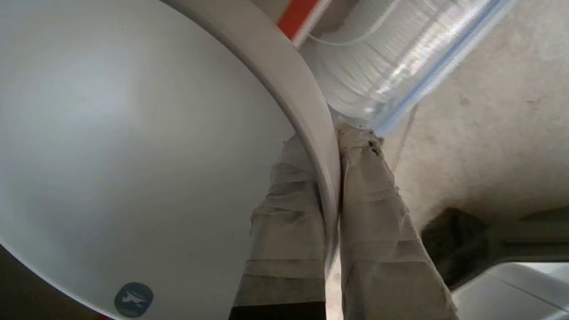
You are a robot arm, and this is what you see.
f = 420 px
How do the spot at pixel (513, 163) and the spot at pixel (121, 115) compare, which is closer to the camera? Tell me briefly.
Looks like the spot at pixel (121, 115).
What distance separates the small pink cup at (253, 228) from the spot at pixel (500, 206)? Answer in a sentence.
I don't see a small pink cup.
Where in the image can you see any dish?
(95, 133)
